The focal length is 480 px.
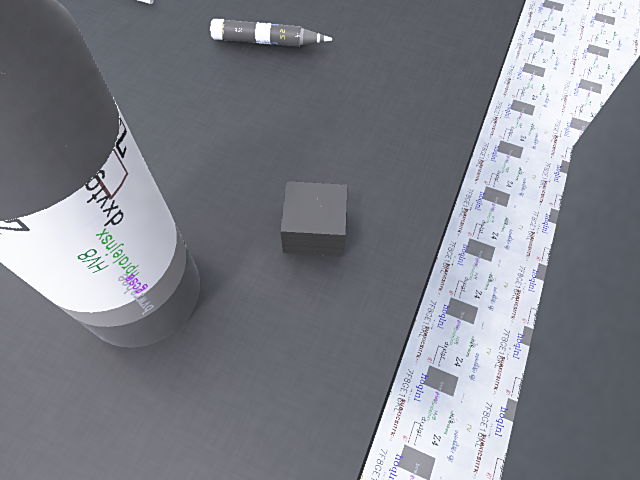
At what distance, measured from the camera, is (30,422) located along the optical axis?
272 millimetres

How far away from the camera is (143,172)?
0.210 m

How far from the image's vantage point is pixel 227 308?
1.006 feet

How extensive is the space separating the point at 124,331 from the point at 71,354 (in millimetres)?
51

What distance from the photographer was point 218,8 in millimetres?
451

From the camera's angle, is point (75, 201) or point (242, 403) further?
point (242, 403)

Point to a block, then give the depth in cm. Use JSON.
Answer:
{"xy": [314, 218], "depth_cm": 30.4}

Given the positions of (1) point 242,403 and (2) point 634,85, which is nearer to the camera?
(1) point 242,403

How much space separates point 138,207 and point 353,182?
0.184m

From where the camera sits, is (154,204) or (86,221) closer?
(86,221)

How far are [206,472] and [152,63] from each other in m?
0.331

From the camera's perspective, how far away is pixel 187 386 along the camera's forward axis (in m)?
0.283

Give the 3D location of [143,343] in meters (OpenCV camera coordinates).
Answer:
(-0.108, 0.063, 0.290)

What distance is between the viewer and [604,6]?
1.621 meters

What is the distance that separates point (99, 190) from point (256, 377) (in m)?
0.154

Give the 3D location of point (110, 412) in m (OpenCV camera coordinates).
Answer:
(-0.121, 0.100, 0.275)

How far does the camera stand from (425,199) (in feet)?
1.146

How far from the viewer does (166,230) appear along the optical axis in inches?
9.50
